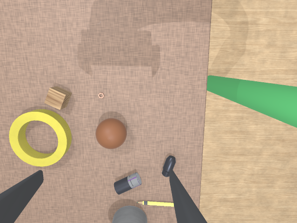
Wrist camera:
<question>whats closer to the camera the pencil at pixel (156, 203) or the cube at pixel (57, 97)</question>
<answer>The cube is in front.</answer>
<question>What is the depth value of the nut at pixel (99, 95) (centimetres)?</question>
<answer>About 39.0 cm.</answer>
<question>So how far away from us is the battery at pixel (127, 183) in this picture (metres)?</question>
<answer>The camera is 0.404 m from the battery at pixel (127, 183).</answer>
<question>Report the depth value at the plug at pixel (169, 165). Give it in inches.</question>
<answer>15.8 in.</answer>
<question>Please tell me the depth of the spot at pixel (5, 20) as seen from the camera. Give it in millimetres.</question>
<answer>That's 368 mm.</answer>
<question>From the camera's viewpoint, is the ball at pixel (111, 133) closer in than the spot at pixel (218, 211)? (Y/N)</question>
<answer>Y</answer>
